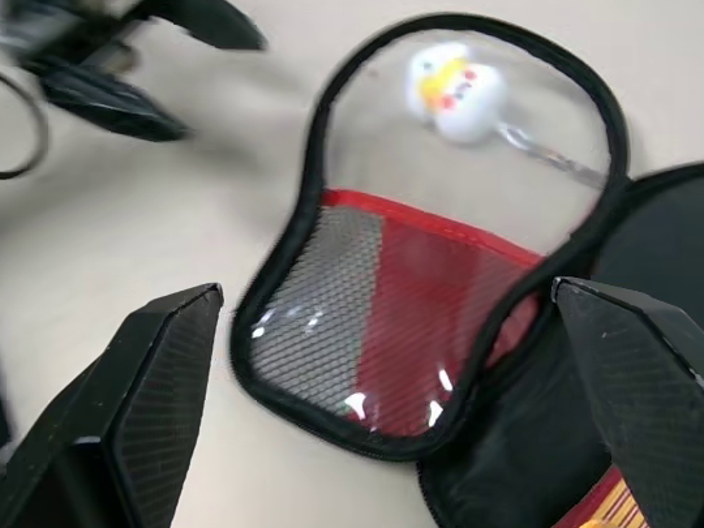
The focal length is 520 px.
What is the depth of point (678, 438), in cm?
6.9
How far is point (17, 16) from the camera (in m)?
0.227
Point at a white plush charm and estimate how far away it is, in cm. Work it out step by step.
Position in the image: (458, 94)
Edges: (411, 60), (500, 121)
Apparent size = √((500 - 411)² + (121 - 60)²) = 108 px
Real size ≈ 6.9 cm
Distance from the camera = focal length × real size / apparent size = 520 × 6.9 / 108 = 33.2 cm
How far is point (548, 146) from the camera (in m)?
0.309
